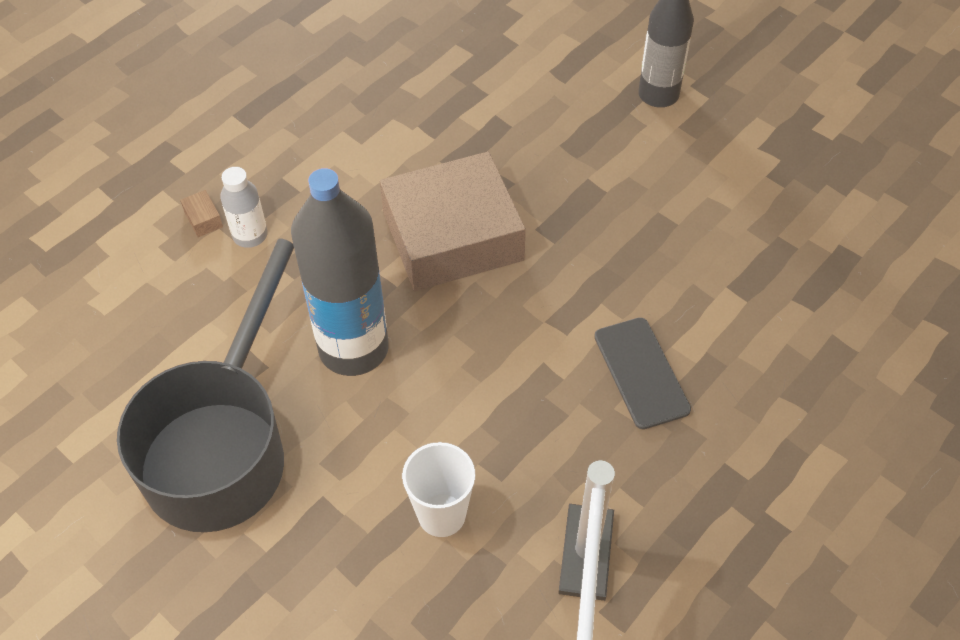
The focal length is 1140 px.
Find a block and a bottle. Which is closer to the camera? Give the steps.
Block: at (201, 213), depth ≈ 150.0 cm
Bottle: at (340, 277), depth ≈ 122.1 cm
Depths: 122.1 < 150.0
Closer: bottle
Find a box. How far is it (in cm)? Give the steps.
Pixel: (452, 220)
Edges: (393, 236), (512, 203)
Apparent size = sqrt((512 - 393)^2 + (236 - 203)^2) = 123 px
Real size ≈ 15.8 cm
Depth = focal length * real size / apparent size = 1140 * 15.8 / 123 = 146.4 cm
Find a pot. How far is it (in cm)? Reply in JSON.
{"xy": [208, 430], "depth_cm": 134.2}
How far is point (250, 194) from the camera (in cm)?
143.4
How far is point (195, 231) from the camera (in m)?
1.50
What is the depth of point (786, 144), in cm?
159.6
